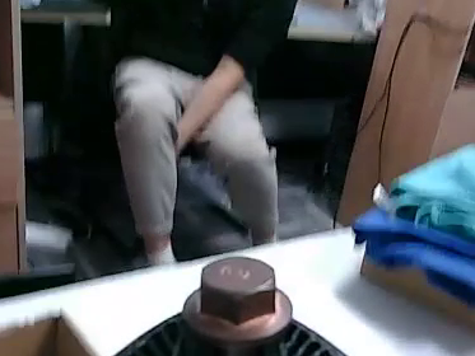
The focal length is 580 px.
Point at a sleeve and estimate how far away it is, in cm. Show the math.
Position in the image: (265, 27)
Endpoints: (254, 8), (287, 34)
Size in pixels = sqrt((287 - 254)^2 + (34 - 8)^2) = 42 px
True size ≈ 10.3 cm
Distance from the camera = focal length * true size / size in pixels = 580 * 10.3 / 42 = 142.2 cm
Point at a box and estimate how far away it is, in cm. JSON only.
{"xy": [409, 281], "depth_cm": 47.7}
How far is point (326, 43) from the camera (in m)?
2.058
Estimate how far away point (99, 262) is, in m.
1.484
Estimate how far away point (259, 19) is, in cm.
134.4
